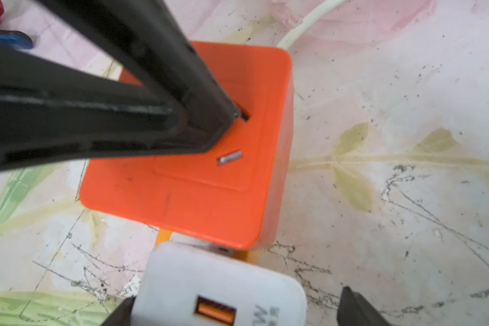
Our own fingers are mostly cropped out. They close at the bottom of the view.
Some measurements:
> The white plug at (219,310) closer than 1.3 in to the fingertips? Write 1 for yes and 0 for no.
1
